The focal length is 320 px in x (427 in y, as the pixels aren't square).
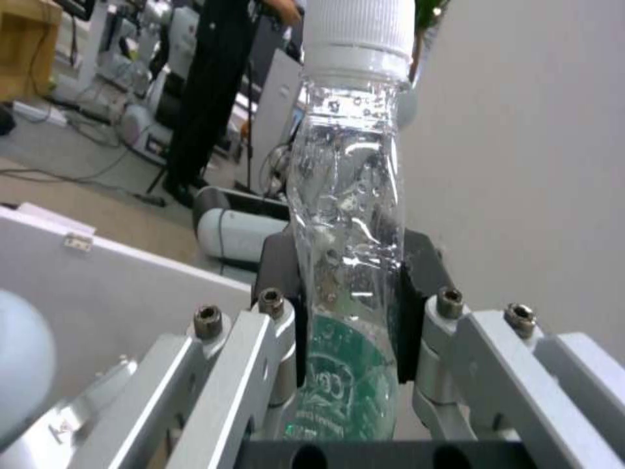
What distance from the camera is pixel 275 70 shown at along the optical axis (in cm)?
290.7

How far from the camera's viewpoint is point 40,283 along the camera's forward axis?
0.656 meters

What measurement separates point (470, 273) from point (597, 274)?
498 millimetres

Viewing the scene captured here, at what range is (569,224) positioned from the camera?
1.304 m

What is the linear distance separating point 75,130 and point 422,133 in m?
2.345

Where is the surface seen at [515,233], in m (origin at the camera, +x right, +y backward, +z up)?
(0.948, -1.472, 0.011)

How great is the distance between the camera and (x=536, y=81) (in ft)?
5.007

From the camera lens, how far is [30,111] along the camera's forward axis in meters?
1.915

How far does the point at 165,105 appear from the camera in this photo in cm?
233.7

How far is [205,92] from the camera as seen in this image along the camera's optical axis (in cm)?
204.6

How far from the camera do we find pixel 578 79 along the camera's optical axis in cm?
136.5

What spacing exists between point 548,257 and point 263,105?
2.357 meters

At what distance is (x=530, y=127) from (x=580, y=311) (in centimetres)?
68.0

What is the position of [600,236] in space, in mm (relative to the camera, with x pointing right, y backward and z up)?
(1112, -1217, 0)

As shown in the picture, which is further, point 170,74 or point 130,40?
point 130,40

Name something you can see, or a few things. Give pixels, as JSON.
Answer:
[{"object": "bottle", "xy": [349, 228]}]

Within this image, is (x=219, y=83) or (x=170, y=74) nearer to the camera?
(x=219, y=83)

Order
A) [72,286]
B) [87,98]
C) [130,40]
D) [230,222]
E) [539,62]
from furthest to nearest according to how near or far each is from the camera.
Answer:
[130,40], [87,98], [539,62], [230,222], [72,286]
